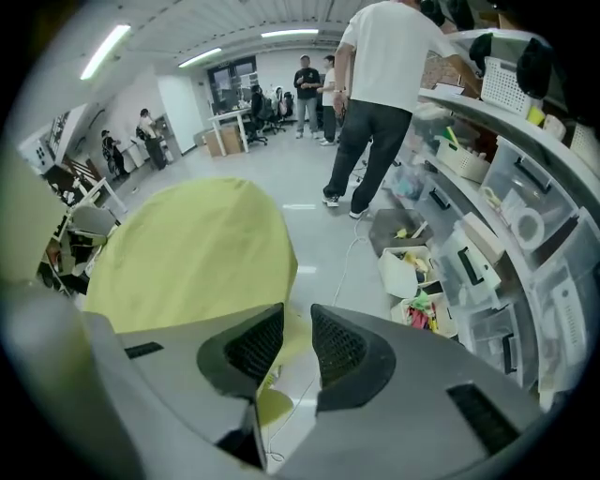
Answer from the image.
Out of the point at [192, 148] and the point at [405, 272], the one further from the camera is the point at [192, 148].
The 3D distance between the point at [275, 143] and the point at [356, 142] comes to 2.29 meters.
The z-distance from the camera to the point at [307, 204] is 1.26 meters.
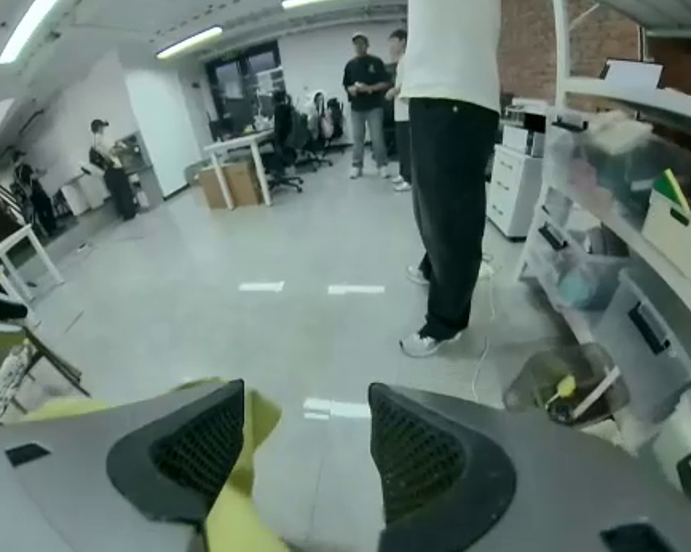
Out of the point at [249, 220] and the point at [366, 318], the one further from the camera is the point at [249, 220].
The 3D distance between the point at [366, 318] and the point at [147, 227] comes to 3.04 meters.
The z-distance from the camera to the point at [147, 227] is 2.44 meters.
